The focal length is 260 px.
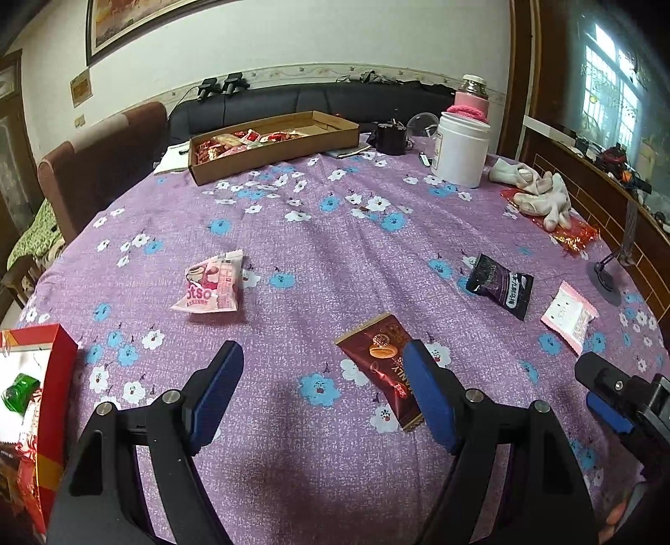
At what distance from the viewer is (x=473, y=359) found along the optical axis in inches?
5.78

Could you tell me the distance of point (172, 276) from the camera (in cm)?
20.8

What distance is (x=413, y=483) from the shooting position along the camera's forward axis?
96 millimetres

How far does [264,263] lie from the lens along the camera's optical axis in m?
0.218

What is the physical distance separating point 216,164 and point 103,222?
201 mm

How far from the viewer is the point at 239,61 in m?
1.112

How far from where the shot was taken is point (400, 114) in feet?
3.785

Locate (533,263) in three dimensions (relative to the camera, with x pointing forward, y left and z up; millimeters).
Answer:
(211, -230, 12)

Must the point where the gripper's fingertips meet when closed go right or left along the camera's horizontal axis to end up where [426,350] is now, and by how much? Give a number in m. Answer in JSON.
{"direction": "right", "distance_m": 0.045}

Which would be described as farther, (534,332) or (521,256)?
(521,256)

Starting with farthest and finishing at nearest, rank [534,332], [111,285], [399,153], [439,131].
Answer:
[399,153] > [439,131] > [111,285] > [534,332]

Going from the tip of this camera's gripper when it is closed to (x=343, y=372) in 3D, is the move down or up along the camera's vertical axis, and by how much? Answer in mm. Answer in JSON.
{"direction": "down", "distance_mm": 25}

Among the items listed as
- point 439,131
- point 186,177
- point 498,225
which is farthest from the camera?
point 186,177

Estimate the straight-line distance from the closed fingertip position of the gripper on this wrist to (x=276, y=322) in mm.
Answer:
55

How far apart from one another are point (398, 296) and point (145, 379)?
0.634 feet

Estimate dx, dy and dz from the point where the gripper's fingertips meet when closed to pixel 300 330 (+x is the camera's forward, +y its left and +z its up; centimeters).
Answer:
(4.0, 1.4, -0.2)

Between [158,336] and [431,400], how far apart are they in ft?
0.598

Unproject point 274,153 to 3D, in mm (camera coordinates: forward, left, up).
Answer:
(378, 77, 194)

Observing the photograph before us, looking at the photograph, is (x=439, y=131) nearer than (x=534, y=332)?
No

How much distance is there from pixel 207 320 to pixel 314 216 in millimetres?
149

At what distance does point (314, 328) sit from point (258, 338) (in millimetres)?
39

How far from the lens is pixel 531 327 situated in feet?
0.524

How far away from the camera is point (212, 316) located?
0.177m

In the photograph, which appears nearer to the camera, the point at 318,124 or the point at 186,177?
the point at 186,177

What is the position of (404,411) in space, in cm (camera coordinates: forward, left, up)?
(12.1, -4.4, -7.4)

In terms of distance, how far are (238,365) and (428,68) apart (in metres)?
1.769

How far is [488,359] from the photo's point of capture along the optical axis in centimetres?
14.5
